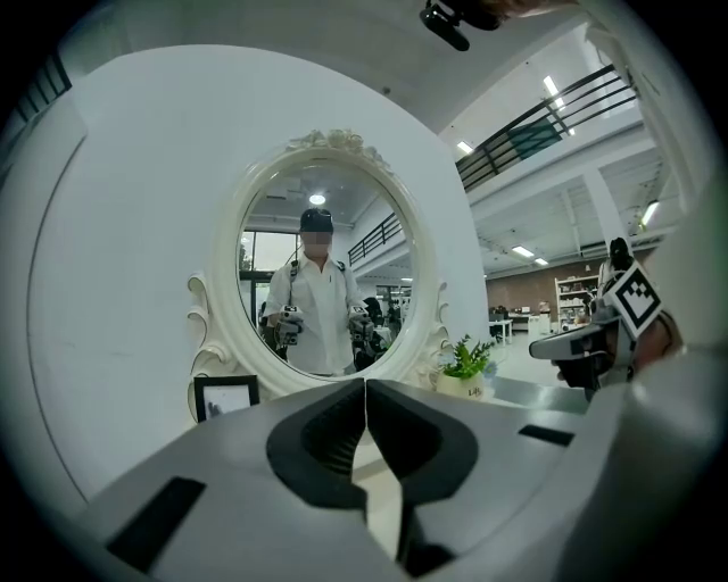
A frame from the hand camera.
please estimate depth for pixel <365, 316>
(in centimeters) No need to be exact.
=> 44 cm
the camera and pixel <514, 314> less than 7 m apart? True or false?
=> True
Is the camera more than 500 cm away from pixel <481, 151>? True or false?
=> False
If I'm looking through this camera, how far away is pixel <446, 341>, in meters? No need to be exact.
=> 0.49 m
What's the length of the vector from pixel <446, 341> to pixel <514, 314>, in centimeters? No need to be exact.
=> 553 cm
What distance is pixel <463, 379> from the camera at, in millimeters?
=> 358 mm
